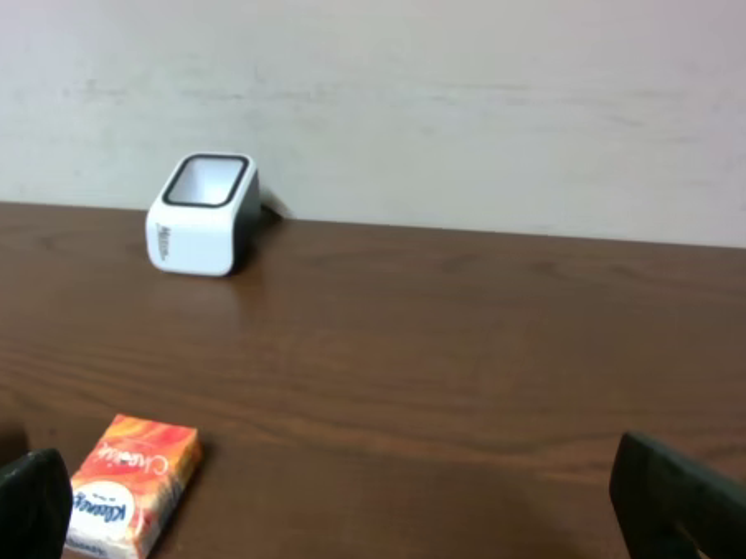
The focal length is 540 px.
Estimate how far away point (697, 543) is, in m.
0.072
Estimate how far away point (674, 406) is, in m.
0.352
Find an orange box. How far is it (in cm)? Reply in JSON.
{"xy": [132, 475], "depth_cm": 27.3}
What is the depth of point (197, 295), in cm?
48.9
